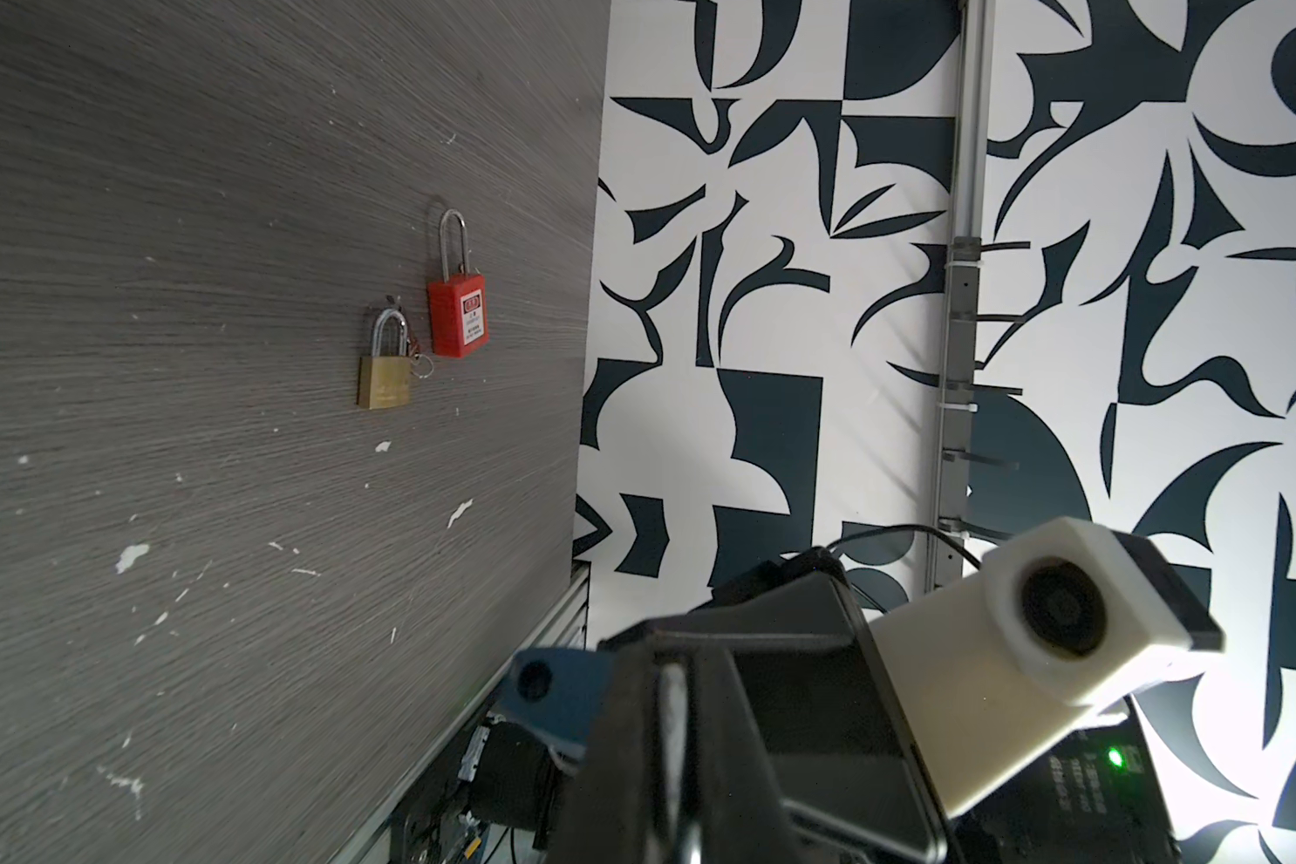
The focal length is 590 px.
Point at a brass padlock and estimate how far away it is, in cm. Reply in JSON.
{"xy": [386, 370], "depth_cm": 32.5}
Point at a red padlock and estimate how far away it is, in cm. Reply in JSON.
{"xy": [456, 294], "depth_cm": 37.4}
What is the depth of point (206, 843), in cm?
24.6
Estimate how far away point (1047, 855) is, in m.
0.19
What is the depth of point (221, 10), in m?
0.23
